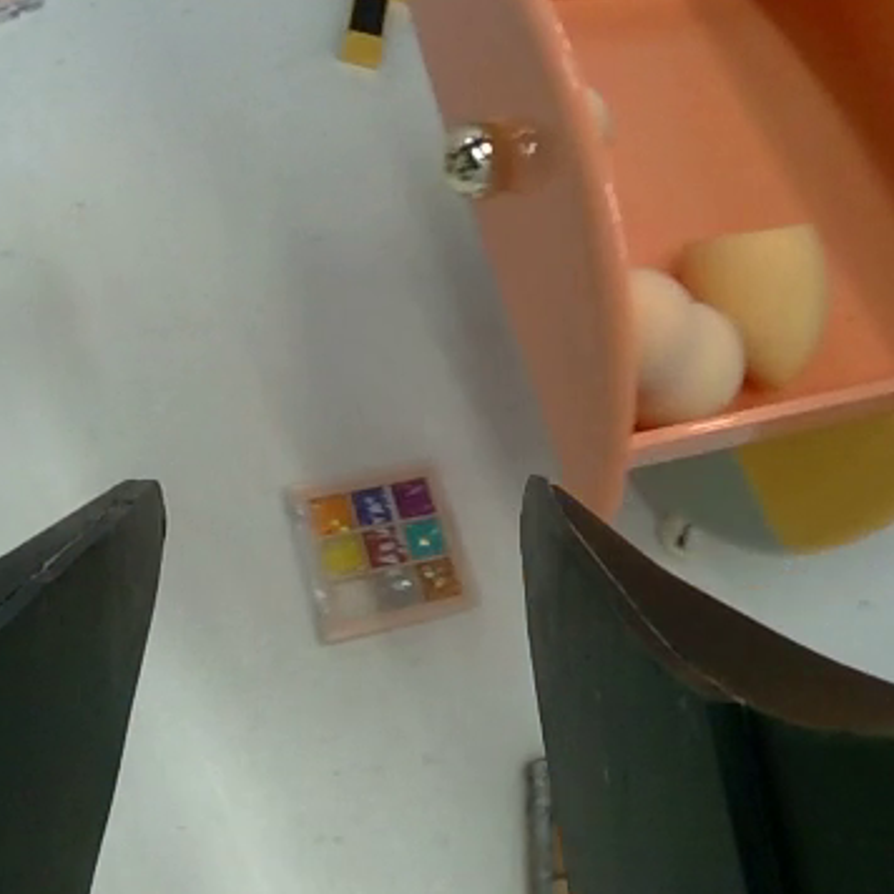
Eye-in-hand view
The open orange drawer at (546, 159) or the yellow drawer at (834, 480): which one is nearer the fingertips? The open orange drawer.
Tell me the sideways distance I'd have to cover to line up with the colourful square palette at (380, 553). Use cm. Right: 0.4 cm.
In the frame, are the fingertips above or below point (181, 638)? Above.
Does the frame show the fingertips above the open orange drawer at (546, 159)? No.
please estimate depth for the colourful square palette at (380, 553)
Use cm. 42.8 cm.
